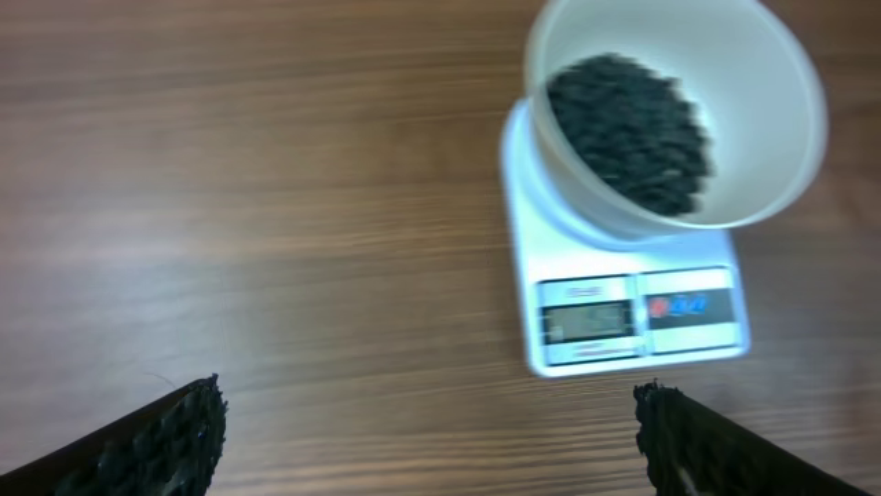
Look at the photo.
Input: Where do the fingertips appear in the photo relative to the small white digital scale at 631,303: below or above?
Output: below
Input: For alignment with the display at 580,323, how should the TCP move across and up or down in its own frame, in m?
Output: right 0.091 / down 0.099
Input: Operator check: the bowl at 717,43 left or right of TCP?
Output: right
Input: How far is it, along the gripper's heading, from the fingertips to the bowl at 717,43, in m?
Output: 0.247
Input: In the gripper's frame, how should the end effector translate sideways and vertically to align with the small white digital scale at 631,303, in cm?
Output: right 12.6 / down 9.1
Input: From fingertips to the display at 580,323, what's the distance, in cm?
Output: 21.6
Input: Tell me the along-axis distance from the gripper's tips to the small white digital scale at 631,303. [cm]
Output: 18.0
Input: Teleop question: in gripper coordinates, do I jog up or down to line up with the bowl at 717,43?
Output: up
